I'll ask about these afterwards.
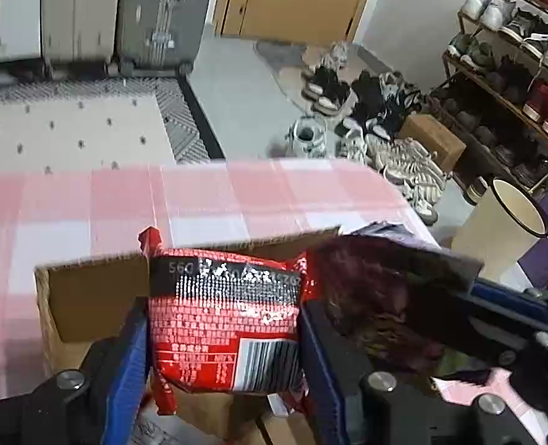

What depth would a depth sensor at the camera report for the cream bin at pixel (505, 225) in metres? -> 0.946
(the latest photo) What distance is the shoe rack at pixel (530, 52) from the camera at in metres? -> 1.064
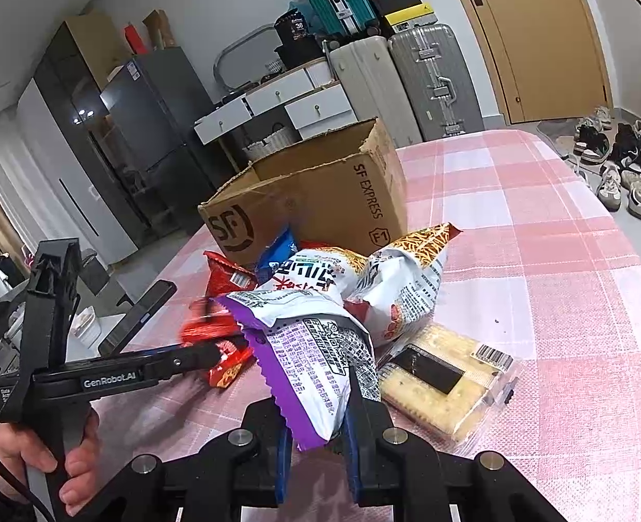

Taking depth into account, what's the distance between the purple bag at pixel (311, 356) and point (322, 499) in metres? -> 0.108
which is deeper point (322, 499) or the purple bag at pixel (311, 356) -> point (322, 499)
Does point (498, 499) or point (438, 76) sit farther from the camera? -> point (438, 76)
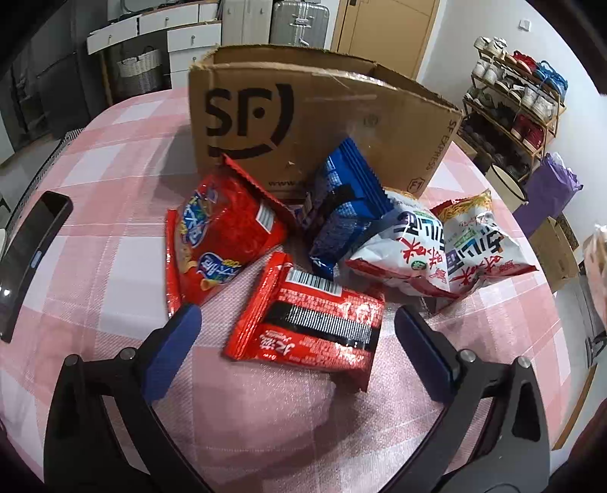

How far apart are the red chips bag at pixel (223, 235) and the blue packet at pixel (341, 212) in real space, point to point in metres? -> 0.060
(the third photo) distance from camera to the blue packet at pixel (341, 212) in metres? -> 0.118
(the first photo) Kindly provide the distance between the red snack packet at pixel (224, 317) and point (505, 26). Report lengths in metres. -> 1.581
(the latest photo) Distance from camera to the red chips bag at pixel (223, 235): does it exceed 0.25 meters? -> nope
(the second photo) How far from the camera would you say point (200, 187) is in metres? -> 2.131
